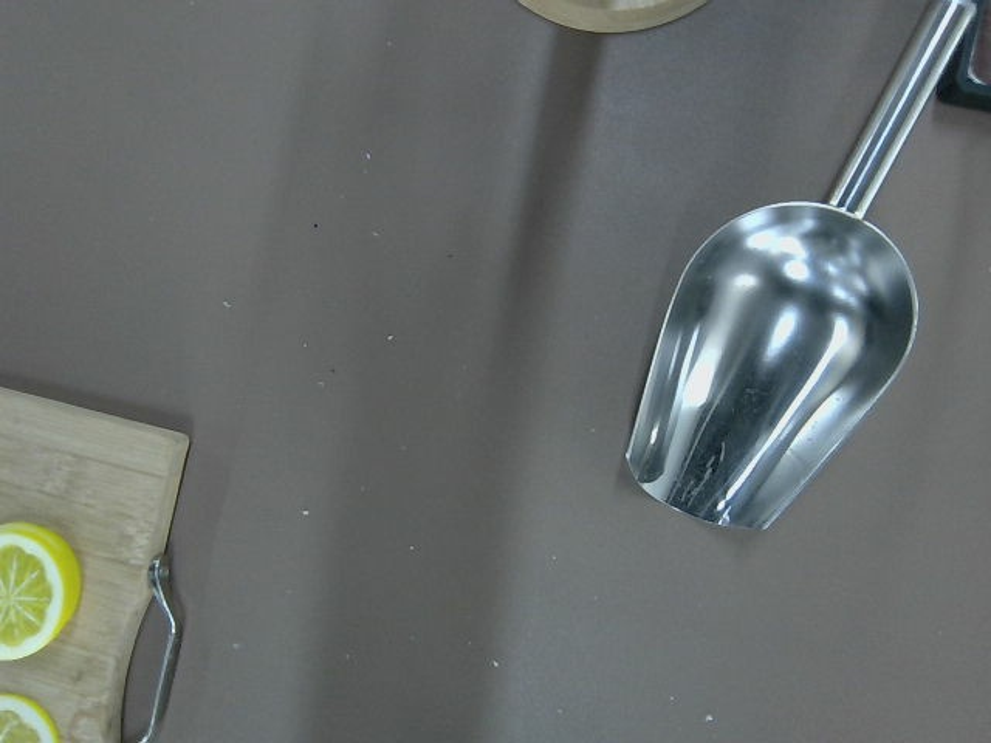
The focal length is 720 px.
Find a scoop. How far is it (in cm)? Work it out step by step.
Location: (773, 364)
Edges: (761, 207), (916, 328)
Size in pixels = sqrt((916 - 761)^2 + (328 - 207)^2) = 197 px
True size: about 8.2 cm
Depth = focal length * true size / size in pixels = 720 * 8.2 / 197 = 30.0 cm
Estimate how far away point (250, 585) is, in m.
0.355
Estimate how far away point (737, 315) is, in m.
0.316
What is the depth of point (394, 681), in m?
0.348
